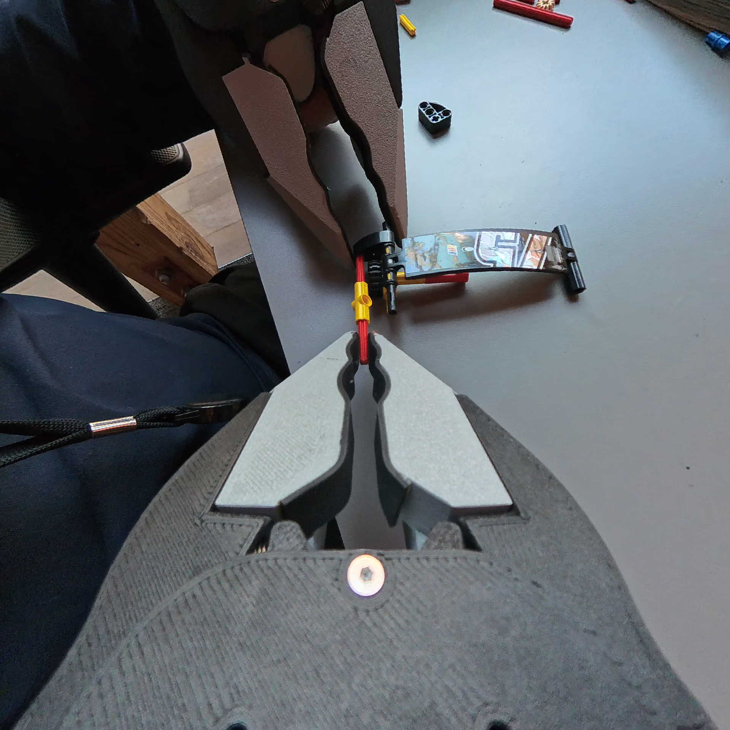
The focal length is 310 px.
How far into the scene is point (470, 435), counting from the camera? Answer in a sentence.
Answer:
Point (470, 435) has a depth from the camera of 8.1 cm.
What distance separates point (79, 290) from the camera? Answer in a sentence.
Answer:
From the lens, point (79, 290) is about 35.0 cm away.
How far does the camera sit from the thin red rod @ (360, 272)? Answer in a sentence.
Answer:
Seen from the camera, the thin red rod @ (360, 272) lies at a depth of 16.3 cm.
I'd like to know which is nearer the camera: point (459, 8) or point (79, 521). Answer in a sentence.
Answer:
When point (459, 8) and point (79, 521) are compared by distance to the camera, the closer is point (79, 521).
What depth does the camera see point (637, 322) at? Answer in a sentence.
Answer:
Looking through the camera, point (637, 322) is about 15.3 cm away.
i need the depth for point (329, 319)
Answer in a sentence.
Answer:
The distance from the camera to point (329, 319) is 18.4 cm.
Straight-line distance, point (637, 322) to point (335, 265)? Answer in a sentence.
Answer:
The estimated distance from point (335, 265) to point (637, 322) is 16.6 cm.
